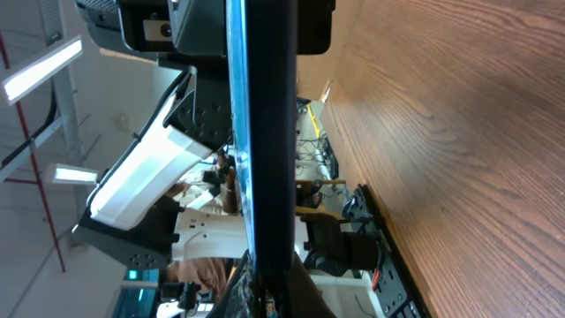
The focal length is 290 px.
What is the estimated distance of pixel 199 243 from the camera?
1.298 feet

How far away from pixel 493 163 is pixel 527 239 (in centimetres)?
9.2

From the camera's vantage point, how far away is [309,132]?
3.123 metres

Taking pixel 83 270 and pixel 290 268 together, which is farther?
pixel 83 270

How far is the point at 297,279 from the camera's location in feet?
0.226

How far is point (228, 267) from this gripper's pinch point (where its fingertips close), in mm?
2552

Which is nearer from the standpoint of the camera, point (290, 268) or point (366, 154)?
point (290, 268)

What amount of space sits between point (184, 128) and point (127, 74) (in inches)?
144.85

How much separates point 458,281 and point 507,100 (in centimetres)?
23.3

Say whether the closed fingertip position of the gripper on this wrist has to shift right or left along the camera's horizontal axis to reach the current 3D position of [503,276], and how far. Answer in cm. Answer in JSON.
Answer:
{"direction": "right", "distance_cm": 24.7}

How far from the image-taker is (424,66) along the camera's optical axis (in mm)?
498

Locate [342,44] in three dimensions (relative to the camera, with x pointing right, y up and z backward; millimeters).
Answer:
(189, 337, -852)

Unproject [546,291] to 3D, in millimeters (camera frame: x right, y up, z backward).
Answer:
(257, -129, -274)

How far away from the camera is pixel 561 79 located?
0.955 feet

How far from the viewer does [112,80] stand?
11.030 feet

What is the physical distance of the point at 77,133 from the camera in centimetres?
324.0

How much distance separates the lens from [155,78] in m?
3.463

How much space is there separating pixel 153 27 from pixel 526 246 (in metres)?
0.389

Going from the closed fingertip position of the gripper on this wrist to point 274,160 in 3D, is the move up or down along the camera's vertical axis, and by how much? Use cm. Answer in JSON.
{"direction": "up", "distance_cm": 3.4}

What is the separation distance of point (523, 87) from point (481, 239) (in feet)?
0.607

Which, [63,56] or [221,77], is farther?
[63,56]

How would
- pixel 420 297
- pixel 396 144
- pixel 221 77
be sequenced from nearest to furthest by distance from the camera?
pixel 221 77 < pixel 420 297 < pixel 396 144

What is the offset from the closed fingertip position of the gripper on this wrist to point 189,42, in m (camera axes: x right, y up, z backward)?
(-0.037, 0.082, -0.021)

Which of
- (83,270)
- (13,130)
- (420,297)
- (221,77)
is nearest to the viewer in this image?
(221,77)

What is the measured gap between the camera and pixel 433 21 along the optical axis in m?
0.492

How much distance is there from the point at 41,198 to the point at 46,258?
82.6cm

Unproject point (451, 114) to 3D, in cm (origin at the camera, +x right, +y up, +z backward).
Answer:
(25.5, 6.4, -42.2)
